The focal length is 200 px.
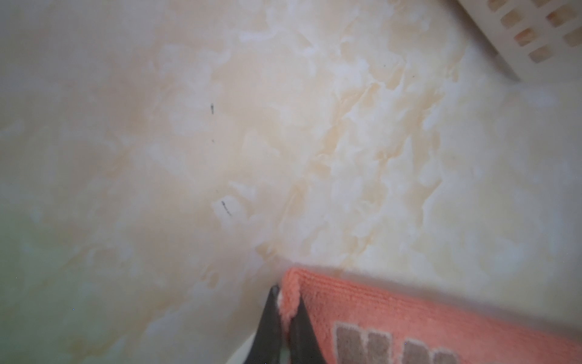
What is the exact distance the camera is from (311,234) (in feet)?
0.31

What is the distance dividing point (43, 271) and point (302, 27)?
156mm

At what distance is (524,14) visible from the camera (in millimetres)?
93

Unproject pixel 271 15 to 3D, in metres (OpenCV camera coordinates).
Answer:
(-0.006, -0.078, 0.102)

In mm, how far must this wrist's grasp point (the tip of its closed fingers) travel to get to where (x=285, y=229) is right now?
30

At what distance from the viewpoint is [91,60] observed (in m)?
0.09

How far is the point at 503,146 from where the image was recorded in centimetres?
10.6

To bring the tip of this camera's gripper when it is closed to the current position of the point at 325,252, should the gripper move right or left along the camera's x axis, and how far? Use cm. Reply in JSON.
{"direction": "right", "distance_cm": 2.0}

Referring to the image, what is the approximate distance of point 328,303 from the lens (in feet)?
0.30

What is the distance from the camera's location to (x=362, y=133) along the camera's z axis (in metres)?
0.10

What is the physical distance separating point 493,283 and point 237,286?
12.5 centimetres

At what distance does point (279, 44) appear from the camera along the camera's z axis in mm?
101

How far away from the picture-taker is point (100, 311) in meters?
0.09

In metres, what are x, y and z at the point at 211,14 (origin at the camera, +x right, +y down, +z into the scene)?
(-0.036, -0.076, 0.099)

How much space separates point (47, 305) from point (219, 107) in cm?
10.7

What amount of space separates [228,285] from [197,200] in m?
0.04

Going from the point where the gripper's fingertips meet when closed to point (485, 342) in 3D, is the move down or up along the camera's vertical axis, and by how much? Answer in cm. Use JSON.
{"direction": "down", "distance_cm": 1.9}

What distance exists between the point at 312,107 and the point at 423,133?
0.192ft

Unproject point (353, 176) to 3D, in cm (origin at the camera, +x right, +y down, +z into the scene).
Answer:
(3.4, -0.2, 9.9)

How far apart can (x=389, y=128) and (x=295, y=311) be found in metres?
0.09

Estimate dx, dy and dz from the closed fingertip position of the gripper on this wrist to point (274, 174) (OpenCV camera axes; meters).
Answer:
(-0.004, -0.054, 0.002)

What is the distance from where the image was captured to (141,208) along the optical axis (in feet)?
0.30
